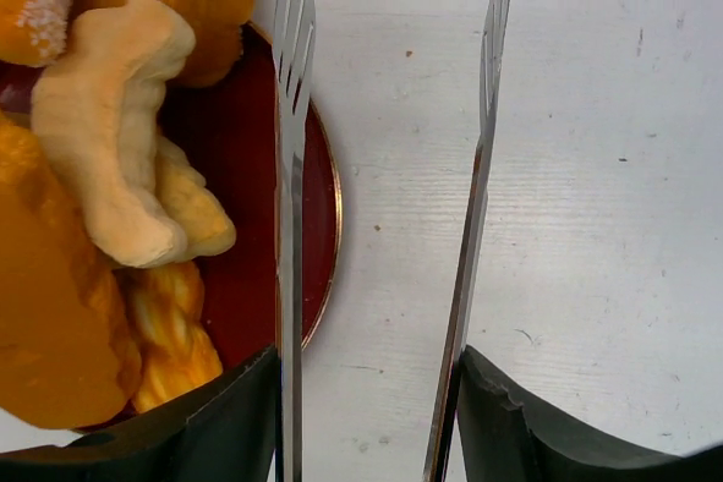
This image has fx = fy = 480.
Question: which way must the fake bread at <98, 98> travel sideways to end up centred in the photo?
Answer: right

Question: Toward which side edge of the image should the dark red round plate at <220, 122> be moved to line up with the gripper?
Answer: right

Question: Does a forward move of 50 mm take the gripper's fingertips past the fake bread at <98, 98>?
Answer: No.

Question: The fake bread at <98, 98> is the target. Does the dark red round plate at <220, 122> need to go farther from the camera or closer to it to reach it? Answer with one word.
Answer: closer

